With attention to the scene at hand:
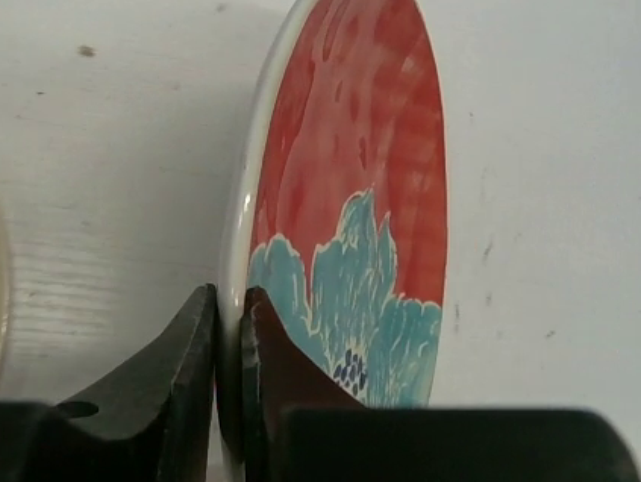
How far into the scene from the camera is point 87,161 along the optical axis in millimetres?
255

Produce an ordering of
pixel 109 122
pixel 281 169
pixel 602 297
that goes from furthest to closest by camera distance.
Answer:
pixel 602 297 > pixel 109 122 > pixel 281 169

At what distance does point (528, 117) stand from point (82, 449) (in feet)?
1.22

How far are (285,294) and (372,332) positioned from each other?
0.06 meters

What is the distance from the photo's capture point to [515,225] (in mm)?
354

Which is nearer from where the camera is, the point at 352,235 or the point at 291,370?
the point at 291,370

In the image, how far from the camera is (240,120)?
291mm

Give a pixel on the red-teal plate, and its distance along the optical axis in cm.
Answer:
(353,153), 21.8 cm

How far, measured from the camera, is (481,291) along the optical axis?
33.4 cm

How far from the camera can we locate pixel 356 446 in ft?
0.11

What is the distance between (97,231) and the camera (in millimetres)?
252

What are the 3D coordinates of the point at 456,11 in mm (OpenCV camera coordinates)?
(82, -138, 366)

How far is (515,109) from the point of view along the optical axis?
0.37m

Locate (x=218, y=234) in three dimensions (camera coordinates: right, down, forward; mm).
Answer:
(-48, -3, 276)

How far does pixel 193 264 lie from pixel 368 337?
0.295 feet

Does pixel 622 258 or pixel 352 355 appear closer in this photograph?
pixel 352 355

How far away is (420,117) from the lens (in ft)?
0.84

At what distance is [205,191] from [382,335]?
107 mm
